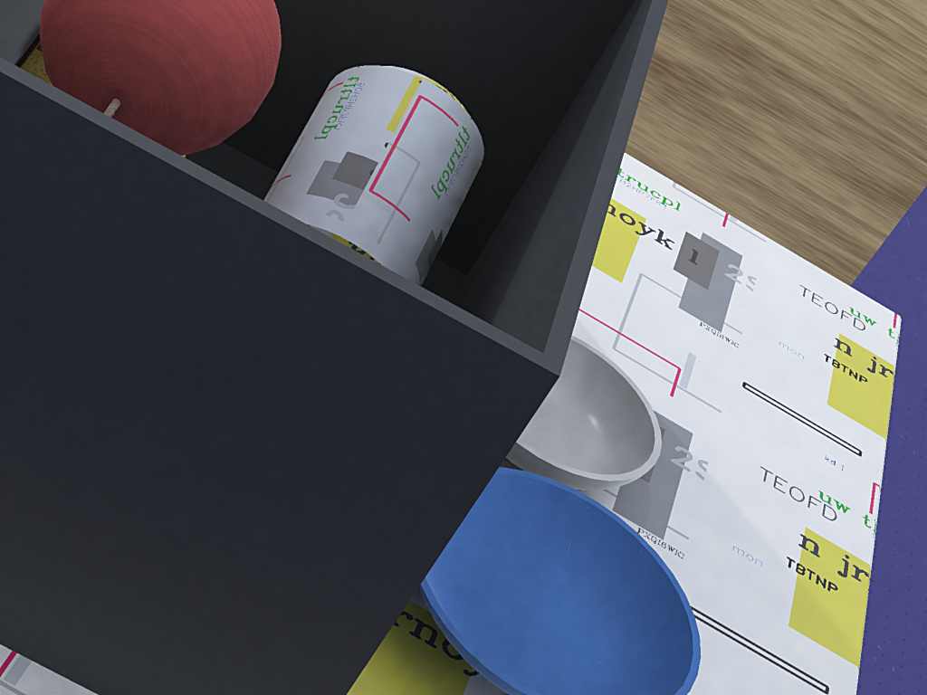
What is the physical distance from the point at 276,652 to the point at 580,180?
0.17 m

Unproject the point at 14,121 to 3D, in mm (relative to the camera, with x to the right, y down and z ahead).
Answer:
(-106, -54, 462)

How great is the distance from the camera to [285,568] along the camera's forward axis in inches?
20.39

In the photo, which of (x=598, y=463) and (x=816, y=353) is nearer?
(x=598, y=463)

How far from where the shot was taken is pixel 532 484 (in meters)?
0.69

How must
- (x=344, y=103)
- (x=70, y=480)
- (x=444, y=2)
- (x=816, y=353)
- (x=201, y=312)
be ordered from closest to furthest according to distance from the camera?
(x=201, y=312)
(x=70, y=480)
(x=344, y=103)
(x=444, y=2)
(x=816, y=353)

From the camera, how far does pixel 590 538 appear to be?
69.2 cm

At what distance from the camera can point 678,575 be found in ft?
2.38

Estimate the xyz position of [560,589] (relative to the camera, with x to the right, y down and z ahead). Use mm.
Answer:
(34, 85, 681)

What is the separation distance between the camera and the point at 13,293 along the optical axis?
48.8 cm

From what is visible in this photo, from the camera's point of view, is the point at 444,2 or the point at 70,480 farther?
the point at 444,2

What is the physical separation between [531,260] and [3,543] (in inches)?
7.19

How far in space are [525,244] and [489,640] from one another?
0.13 m

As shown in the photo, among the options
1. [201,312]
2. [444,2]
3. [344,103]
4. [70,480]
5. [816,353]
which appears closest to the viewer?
[201,312]

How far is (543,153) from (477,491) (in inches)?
11.49

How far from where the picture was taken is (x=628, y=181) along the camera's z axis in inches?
37.01

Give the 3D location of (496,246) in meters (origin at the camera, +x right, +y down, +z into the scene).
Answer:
(0.013, -0.039, 0.745)

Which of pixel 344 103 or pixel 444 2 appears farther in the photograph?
pixel 444 2

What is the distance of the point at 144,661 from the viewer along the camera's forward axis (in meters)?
0.55

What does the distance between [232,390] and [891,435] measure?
1.84 metres

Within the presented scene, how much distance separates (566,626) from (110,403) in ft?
0.74

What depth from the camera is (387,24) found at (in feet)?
2.47

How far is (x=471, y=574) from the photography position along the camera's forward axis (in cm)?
66.4
